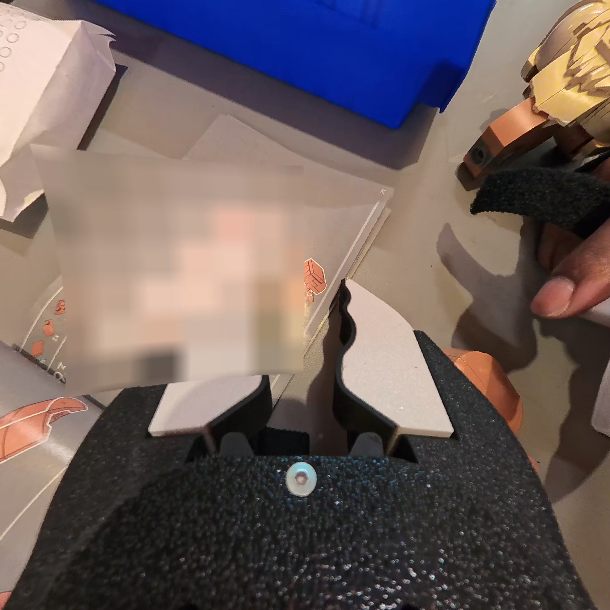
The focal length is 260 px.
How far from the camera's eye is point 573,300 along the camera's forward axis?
94 millimetres

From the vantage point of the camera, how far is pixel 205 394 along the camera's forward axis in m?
0.069

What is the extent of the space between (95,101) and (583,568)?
381 millimetres

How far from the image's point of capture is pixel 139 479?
5.2cm

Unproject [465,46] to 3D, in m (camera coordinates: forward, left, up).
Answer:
(0.123, -0.077, 0.124)

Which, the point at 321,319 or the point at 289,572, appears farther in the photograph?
the point at 321,319

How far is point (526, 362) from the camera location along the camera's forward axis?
15.5 centimetres

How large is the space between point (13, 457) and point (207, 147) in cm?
17.9

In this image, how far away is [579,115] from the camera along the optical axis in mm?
133

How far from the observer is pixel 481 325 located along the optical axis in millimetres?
157

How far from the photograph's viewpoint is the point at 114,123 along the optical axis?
165 mm

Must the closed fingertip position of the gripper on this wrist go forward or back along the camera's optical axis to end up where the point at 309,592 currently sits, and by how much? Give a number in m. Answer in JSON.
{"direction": "back", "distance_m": 0.106}

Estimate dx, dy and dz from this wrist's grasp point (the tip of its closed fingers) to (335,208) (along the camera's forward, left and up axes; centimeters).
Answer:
(2.2, -2.0, 5.1)

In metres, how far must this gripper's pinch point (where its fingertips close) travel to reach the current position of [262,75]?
0.161

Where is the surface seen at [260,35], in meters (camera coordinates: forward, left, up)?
(0.158, 0.028, 0.166)

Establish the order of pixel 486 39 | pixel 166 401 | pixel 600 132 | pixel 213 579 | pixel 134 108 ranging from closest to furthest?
pixel 213 579 < pixel 166 401 < pixel 600 132 < pixel 134 108 < pixel 486 39

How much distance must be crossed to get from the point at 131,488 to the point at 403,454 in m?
0.059

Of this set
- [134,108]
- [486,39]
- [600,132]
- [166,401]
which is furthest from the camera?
[486,39]

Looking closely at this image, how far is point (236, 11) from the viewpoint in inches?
5.93

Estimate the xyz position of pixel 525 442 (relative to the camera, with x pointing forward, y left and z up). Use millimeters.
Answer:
(145, -125, -78)

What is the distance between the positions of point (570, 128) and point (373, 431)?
218 mm

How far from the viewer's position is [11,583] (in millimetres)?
85

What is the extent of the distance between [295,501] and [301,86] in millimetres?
230

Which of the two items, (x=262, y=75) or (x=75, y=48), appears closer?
(x=75, y=48)

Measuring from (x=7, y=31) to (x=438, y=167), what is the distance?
259mm

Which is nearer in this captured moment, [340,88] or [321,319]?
[321,319]

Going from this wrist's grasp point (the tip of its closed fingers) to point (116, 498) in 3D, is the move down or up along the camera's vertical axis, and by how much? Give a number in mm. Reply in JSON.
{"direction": "down", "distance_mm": 48}
